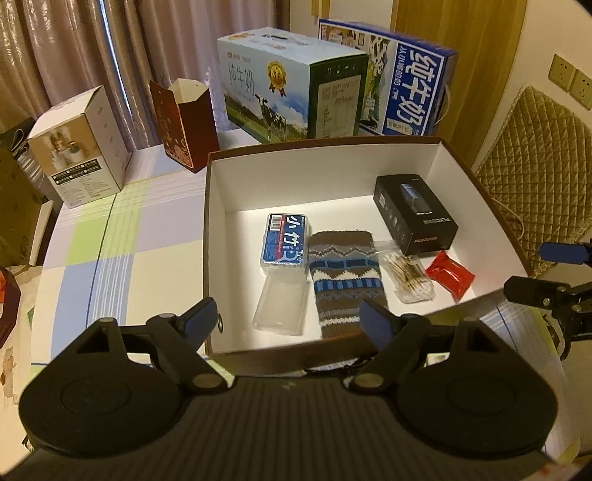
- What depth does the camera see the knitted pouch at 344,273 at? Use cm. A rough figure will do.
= 31
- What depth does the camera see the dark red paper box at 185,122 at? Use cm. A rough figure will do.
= 35
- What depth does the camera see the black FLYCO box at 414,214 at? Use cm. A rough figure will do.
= 32
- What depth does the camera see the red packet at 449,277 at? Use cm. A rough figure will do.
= 30
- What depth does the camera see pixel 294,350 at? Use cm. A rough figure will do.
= 18
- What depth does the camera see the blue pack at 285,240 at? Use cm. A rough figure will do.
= 32
